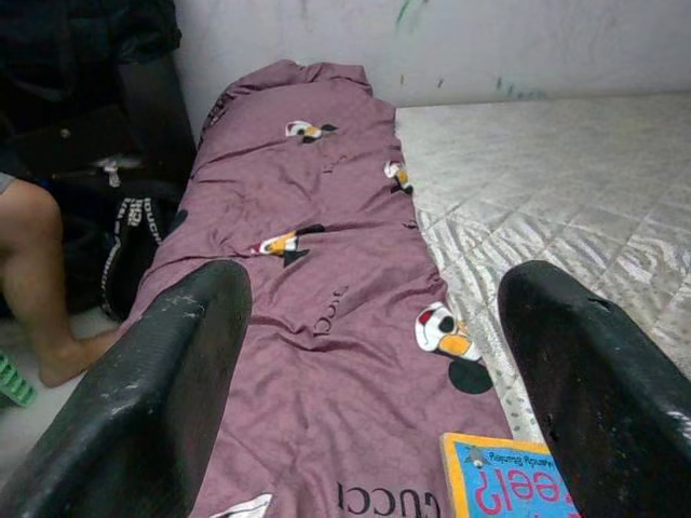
The depth of the spot at [300, 404] is 47.3 centimetres.
Between the spot at [17, 245] and the spot at [429, 357], the one that comes first in depth is the spot at [429, 357].
The distance from the camera to the spot at [648, 254] exceeds that to the spot at [348, 413] by 24.3 centimetres.
The camera is separated from the spot at [638, 251] by 69.6 centimetres.
The camera is separated from the spot at [569, 455] by 7.4 centimetres.
The distance of the spot at [569, 455] from the spot at [300, 404] is about 42.7 centimetres.
